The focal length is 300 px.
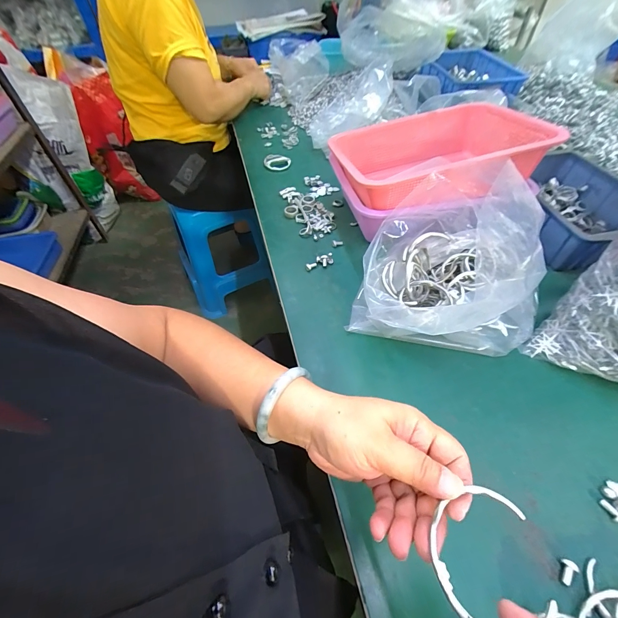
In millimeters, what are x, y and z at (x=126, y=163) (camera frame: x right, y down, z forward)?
(-986, -787, 1622)

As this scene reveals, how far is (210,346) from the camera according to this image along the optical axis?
0.934 ft

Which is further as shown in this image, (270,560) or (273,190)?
(273,190)

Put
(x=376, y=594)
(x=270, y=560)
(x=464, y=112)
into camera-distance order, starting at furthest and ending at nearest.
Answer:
(x=464, y=112) → (x=376, y=594) → (x=270, y=560)

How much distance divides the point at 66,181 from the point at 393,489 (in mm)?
1773

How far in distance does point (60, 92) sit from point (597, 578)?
1838 millimetres

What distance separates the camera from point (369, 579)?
0.812 feet

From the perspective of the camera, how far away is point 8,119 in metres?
1.043

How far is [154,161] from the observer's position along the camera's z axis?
82.7 centimetres

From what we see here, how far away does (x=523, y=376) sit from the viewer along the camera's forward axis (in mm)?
360

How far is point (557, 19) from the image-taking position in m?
0.912

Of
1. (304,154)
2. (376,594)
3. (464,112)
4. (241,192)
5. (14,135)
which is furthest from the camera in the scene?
(14,135)

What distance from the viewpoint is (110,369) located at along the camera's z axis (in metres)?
0.182

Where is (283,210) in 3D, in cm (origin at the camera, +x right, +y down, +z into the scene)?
(-4.8, -18.4, 56.5)

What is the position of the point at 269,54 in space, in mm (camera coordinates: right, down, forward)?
(-143, -918, 1087)

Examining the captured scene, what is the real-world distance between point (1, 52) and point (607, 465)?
6.383 feet

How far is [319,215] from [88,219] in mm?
1496

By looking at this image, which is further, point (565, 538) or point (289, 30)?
point (289, 30)

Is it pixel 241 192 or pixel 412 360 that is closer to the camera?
pixel 412 360

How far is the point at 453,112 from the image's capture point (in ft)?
1.768

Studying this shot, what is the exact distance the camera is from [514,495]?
28.4 cm

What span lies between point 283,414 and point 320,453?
0.129 feet

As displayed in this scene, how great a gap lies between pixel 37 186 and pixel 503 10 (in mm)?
2020
